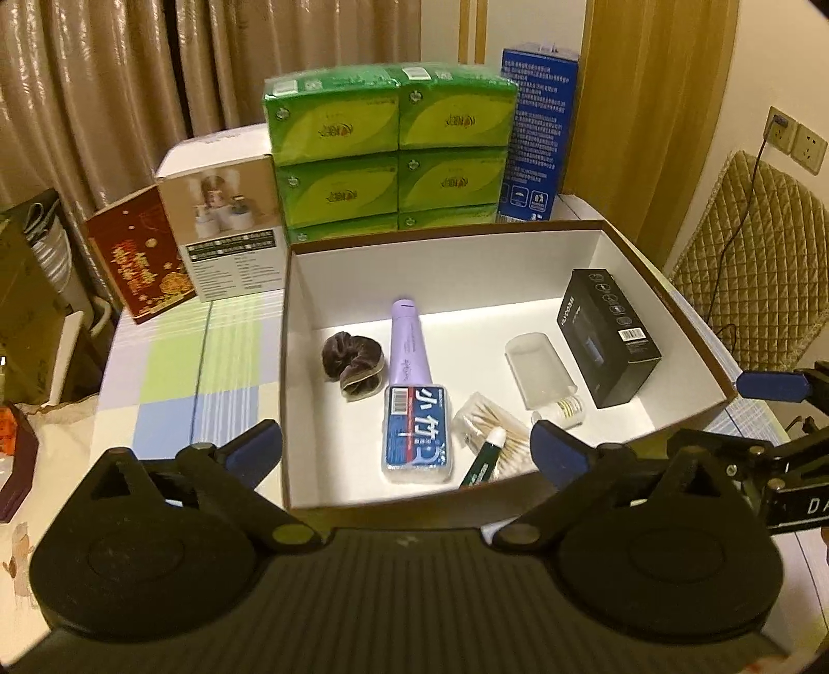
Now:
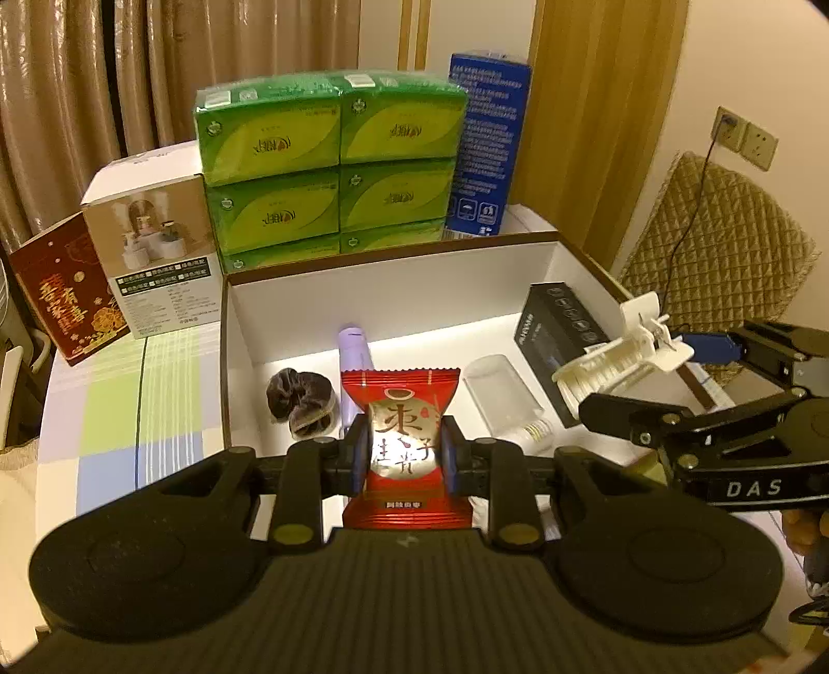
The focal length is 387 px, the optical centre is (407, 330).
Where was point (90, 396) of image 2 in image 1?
[155, 351]
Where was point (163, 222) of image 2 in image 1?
[234, 196]
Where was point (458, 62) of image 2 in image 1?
[509, 57]
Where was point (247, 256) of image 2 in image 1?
[311, 230]
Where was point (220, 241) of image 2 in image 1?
[286, 215]
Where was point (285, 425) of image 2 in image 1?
[337, 383]
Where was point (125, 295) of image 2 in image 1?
[194, 261]
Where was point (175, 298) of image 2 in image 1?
[241, 266]
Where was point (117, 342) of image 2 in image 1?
[183, 305]
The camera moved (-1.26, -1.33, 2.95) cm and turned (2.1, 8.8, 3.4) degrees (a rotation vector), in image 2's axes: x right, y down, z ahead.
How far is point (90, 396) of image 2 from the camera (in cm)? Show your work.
In image 1: (155, 351)
Lens distortion: too large to triangulate
Estimated depth: about 31.1 cm
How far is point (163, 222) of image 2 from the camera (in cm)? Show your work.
In image 1: (234, 196)
Lens distortion: too large to triangulate
Estimated depth: about 30.4 cm
